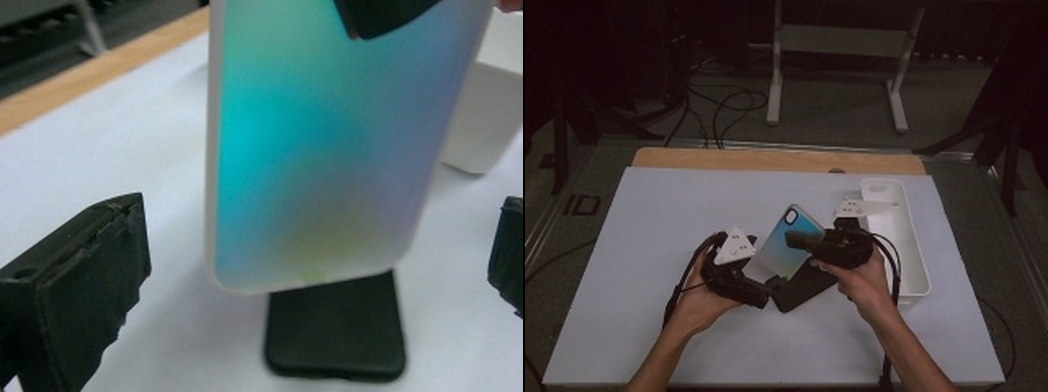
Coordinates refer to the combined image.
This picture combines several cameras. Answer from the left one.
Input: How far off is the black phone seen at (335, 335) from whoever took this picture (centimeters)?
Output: 19 centimeters
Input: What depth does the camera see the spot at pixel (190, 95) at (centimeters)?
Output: 37 centimeters
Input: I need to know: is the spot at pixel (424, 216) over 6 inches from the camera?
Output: yep
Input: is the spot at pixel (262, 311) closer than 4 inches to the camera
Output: nope
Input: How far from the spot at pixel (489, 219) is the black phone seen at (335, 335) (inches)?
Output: 6 inches
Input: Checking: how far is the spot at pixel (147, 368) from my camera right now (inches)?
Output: 8 inches
